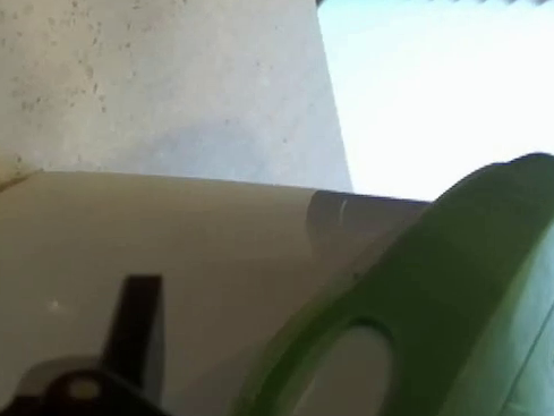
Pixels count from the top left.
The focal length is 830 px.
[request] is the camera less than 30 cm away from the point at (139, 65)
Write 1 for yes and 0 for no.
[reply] 0
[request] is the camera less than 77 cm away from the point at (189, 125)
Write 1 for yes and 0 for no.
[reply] 1
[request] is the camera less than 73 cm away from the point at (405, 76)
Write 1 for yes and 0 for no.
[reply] 0
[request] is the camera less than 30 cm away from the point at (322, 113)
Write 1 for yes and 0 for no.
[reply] 0
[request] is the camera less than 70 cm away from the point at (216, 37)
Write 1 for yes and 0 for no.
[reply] 1
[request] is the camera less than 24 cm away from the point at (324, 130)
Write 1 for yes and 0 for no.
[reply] 0
